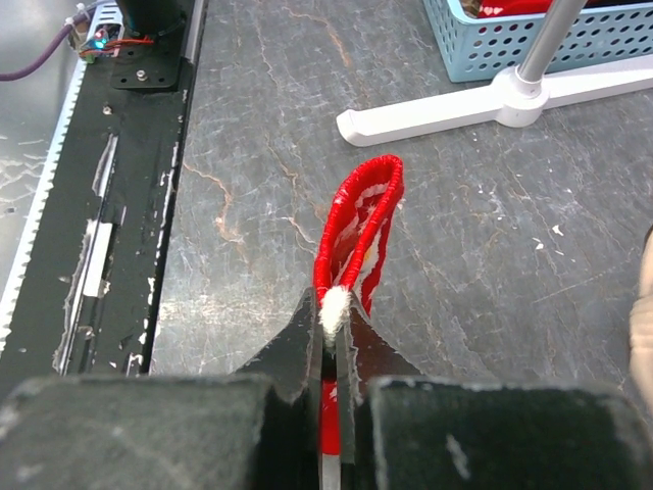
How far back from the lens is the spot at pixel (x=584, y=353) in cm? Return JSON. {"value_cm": 34.6}
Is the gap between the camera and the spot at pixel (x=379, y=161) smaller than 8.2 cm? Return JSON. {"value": false}
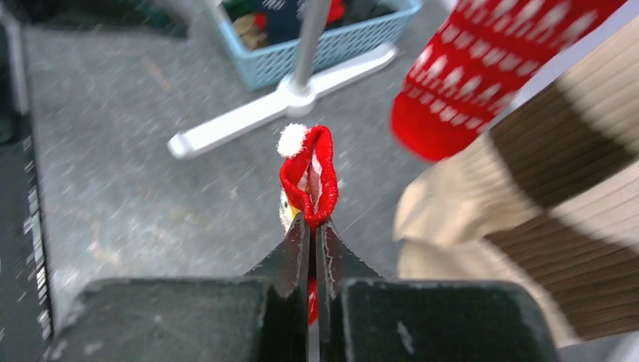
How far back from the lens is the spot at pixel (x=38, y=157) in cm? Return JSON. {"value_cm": 39.5}
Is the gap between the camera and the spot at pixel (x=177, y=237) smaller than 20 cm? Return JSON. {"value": false}
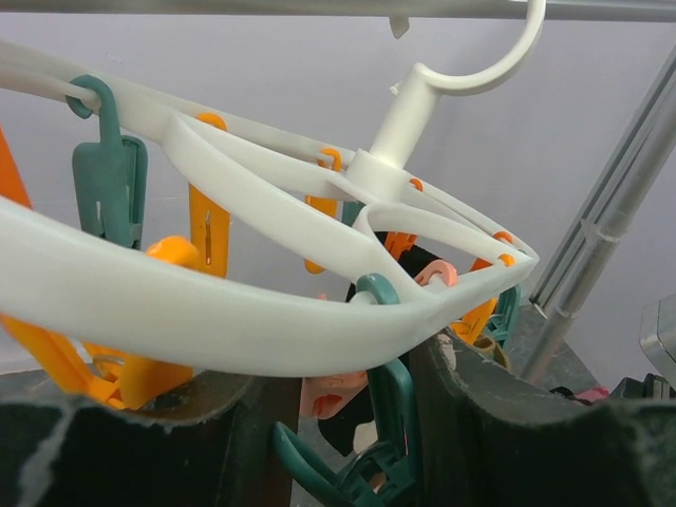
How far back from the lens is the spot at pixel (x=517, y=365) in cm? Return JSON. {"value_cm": 72.6}
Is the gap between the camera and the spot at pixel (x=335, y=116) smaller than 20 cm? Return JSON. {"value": false}
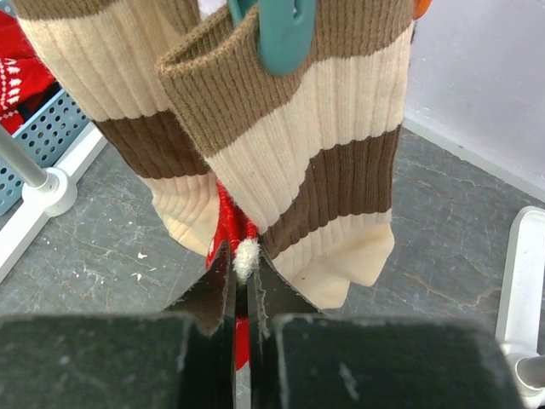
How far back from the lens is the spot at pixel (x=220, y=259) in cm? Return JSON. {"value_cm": 11.6}
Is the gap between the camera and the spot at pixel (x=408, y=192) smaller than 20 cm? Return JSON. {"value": false}
